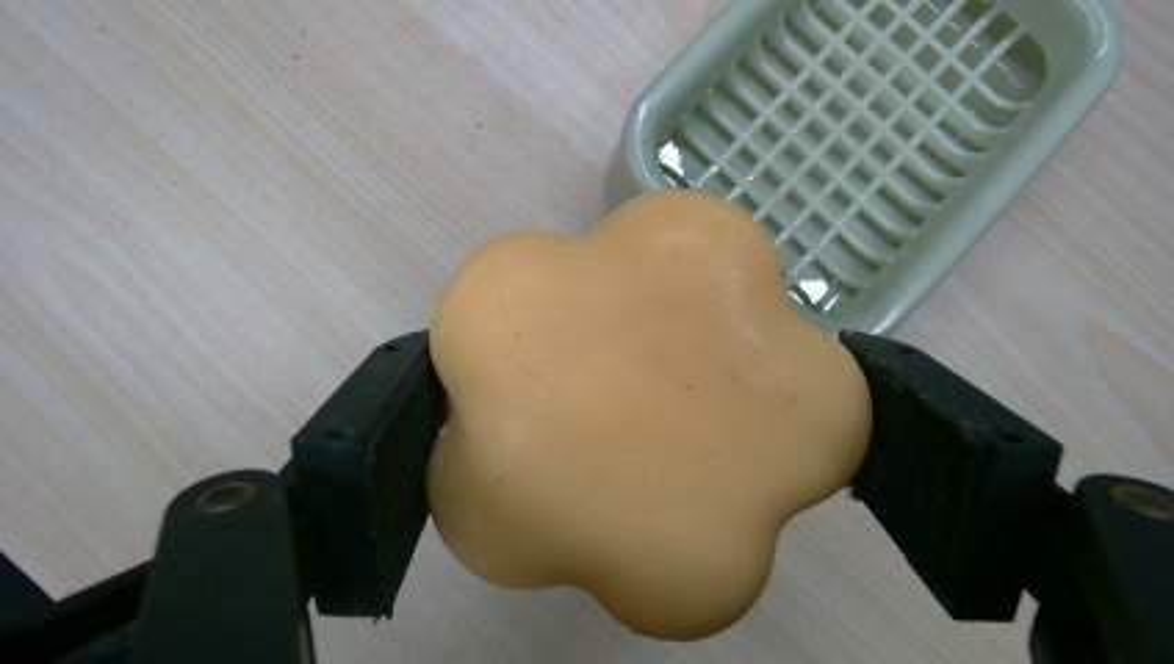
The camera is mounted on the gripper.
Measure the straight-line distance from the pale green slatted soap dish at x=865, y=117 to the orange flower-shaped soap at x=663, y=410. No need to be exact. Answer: Just about 14cm.
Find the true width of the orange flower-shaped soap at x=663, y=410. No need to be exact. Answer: It measures about 5cm.
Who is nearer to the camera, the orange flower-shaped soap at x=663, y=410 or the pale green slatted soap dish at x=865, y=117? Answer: The orange flower-shaped soap is nearer.
